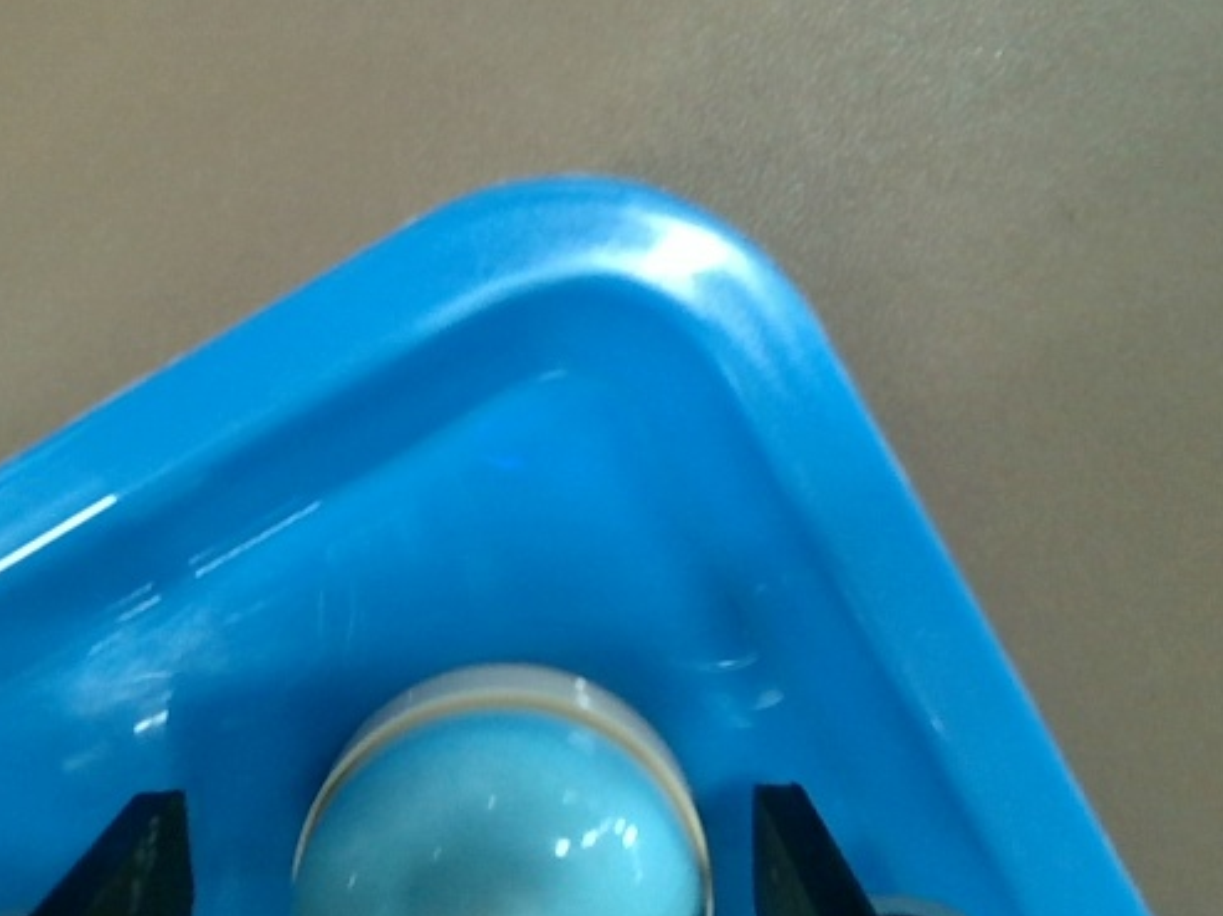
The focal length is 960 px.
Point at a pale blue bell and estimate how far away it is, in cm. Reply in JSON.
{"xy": [497, 850], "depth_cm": 12.1}
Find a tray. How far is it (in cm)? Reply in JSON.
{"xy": [777, 353], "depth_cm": 12.1}
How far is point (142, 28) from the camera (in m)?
0.154
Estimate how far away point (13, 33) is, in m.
0.154
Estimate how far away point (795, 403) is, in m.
0.122
